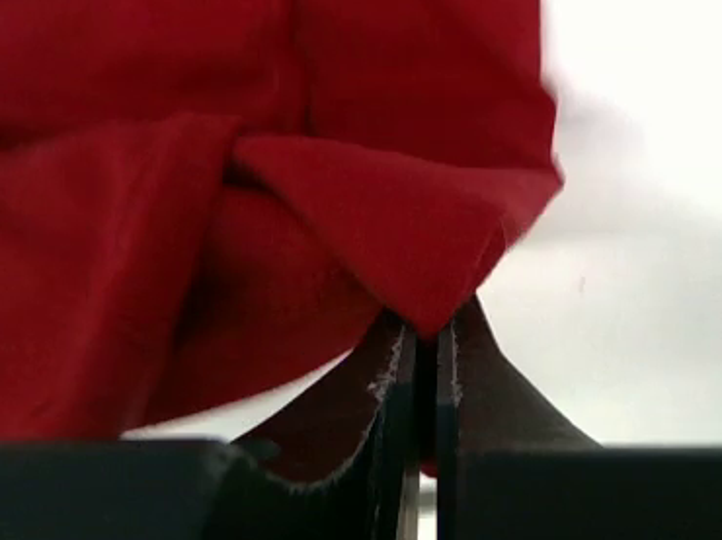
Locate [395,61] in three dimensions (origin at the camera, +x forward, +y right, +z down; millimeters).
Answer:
(210, 9, -58)

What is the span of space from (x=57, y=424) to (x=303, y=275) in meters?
0.07

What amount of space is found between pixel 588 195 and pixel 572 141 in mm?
19

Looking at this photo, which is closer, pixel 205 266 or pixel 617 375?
pixel 205 266

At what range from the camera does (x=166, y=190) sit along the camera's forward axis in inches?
6.34

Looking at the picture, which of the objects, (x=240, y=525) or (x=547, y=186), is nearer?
(x=240, y=525)

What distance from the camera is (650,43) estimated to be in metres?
0.22

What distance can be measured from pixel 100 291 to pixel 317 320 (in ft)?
0.17

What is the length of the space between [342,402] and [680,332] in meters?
0.20

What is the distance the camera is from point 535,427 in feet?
0.27

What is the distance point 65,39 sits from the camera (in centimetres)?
22.0

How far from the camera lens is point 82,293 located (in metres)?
0.18

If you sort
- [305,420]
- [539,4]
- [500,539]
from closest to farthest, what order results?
1. [500,539]
2. [305,420]
3. [539,4]

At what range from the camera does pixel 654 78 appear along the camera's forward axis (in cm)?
22.2

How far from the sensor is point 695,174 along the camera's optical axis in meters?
0.23

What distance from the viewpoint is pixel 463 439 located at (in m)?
0.08

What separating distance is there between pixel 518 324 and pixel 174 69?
0.14 meters

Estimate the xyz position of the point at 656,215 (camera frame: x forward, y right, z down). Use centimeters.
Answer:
(24.0, 9.6, -1.7)

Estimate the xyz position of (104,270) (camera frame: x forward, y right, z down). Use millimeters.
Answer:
(177, -55, 0)

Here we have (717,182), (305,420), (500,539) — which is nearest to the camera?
(500,539)

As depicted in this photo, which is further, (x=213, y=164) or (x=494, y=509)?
(x=213, y=164)

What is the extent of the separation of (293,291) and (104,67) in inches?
4.11

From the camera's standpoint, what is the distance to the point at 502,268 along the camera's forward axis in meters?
0.26
